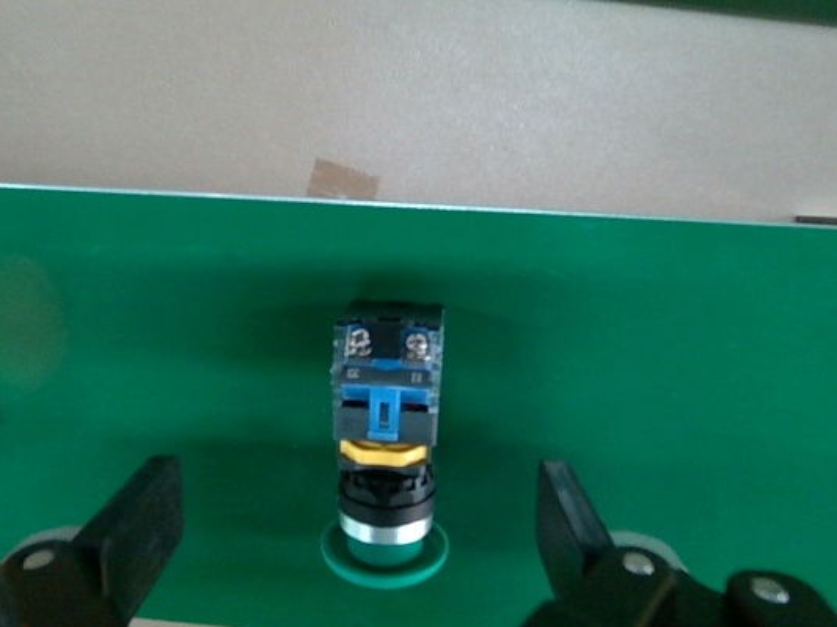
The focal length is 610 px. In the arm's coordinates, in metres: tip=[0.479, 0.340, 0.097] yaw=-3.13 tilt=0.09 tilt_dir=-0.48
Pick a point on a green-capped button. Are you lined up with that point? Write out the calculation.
Green-capped button: at (385, 440)
Where the gripper would land: (364, 475)
Error right in the image ~ 0.006 m
Error up in the image ~ 0.012 m
Image right, in the arm's axes = (cos(yaw), sin(yaw)) = (cos(-3.13), sin(-3.13)) = (-1.000, -0.012)
Image up, in the arm's axes = (-sin(yaw), cos(yaw)) = (0.012, -1.000)
Move = error right * image right + error up * image up = 0.006 * (-1.000, -0.012) + 0.012 * (0.012, -1.000) = (-0.006, -0.012) m
Target = tip + move = (0.479, 0.340) + (-0.006, -0.012) = (0.473, 0.328) m
Distance to move = sqrt((-0.006)**2 + (-0.012)**2) = 0.013 m
Lined up (within 0.02 m)? 0.013 < 0.02, so yes
